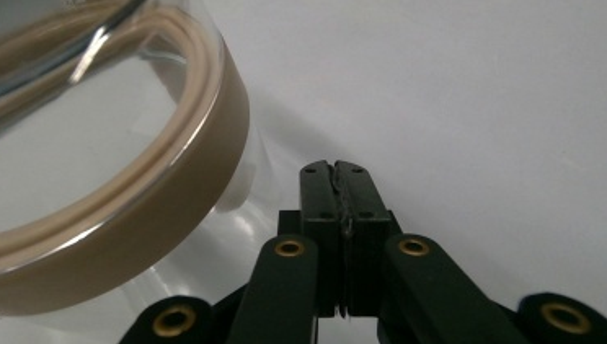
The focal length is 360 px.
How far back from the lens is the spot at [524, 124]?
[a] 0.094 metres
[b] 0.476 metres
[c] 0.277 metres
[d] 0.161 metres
[d] 0.161 metres

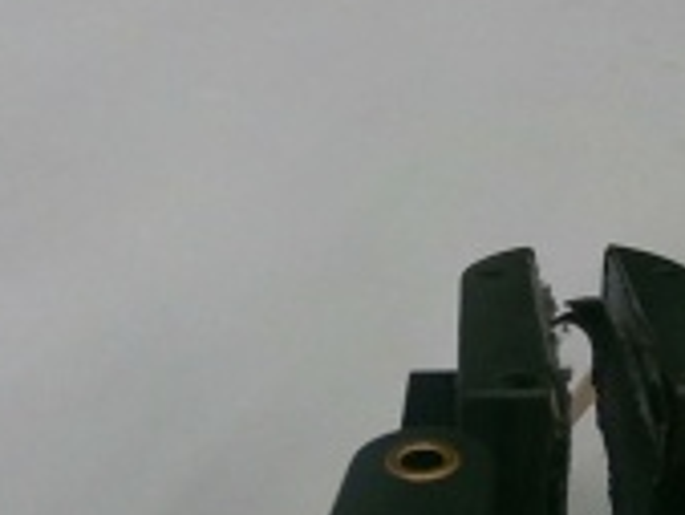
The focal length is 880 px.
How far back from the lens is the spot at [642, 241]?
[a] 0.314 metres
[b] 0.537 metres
[a] 0.314 metres

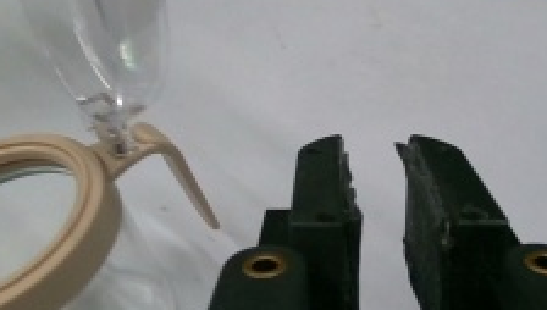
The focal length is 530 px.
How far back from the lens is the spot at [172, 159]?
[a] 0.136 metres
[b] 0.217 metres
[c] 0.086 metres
[b] 0.217 metres

